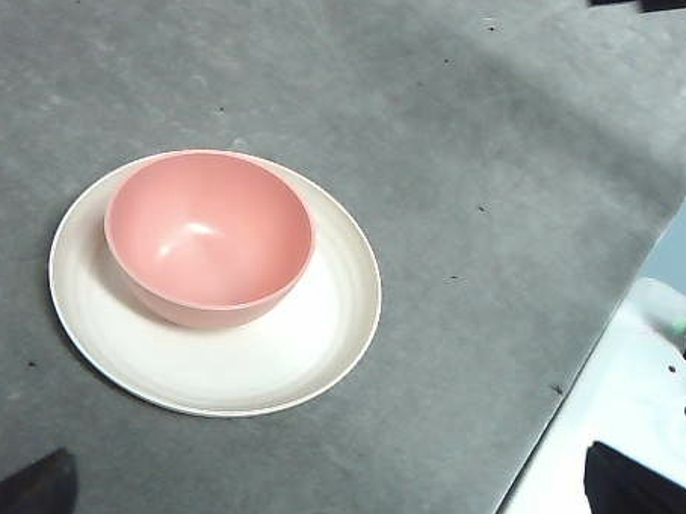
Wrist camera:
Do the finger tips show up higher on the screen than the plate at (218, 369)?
no
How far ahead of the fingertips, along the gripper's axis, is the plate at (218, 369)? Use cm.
26.0
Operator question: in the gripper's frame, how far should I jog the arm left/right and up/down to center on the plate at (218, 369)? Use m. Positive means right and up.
[-0.069, -0.109]
